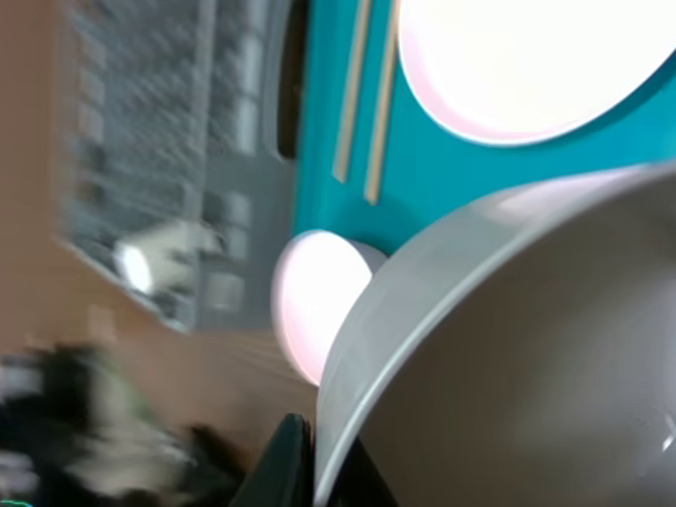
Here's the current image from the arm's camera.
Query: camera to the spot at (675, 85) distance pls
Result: 253 mm
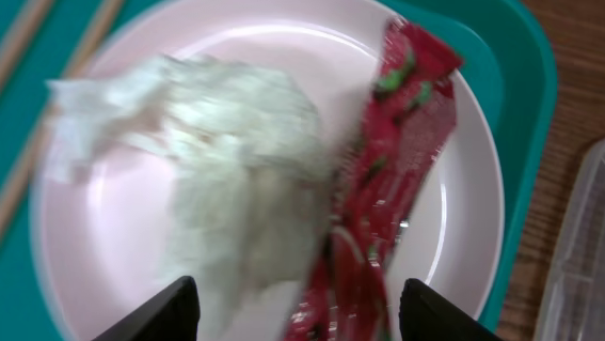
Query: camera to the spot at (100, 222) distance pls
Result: 146 mm
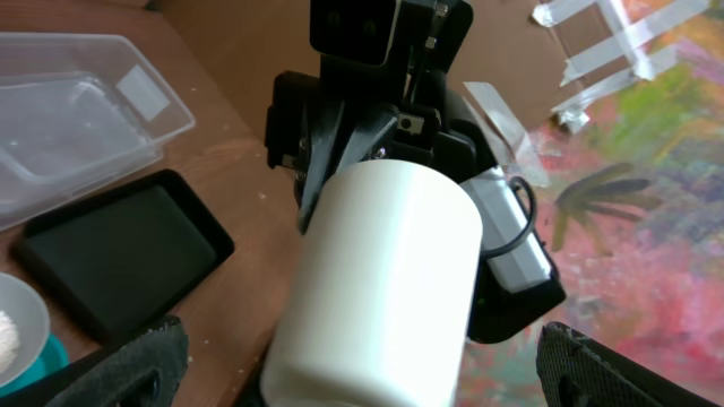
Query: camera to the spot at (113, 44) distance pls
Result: 591 mm
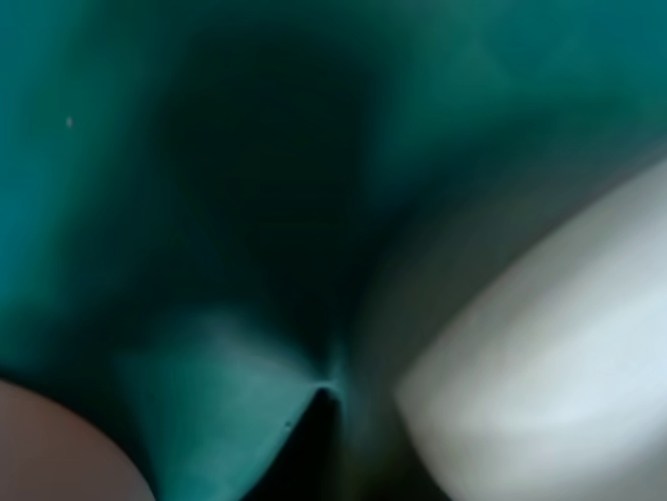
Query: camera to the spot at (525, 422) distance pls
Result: 113 mm
